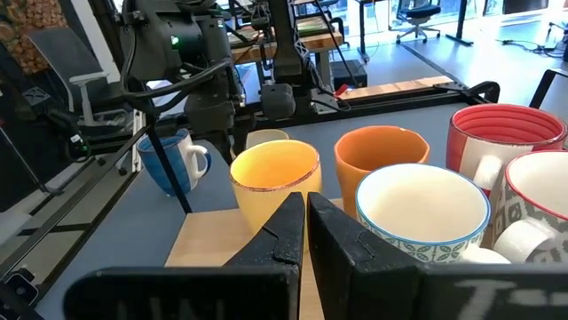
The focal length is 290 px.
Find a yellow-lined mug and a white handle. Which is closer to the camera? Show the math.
Yellow-lined mug: pixel (277, 168), depth ≈ 30.3 cm
White handle: pixel (527, 234), depth ≈ 17.0 cm
Compare the depths: 17.0 < 30.3
Closer: white handle
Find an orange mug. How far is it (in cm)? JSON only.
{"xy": [375, 147], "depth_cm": 31.0}
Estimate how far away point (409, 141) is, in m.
0.286
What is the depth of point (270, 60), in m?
1.554
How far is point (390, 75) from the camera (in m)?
3.021
